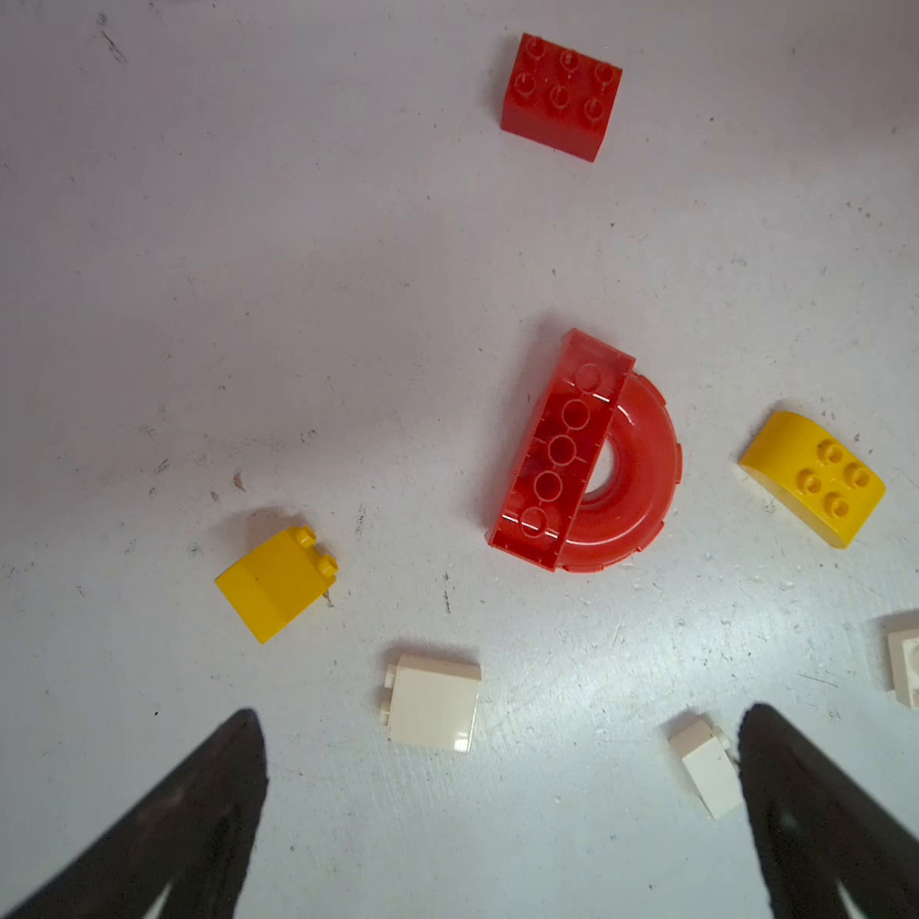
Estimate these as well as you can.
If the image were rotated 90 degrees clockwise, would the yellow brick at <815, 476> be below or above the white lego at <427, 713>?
Below
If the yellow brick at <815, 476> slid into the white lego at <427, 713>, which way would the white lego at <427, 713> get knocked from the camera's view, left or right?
Left
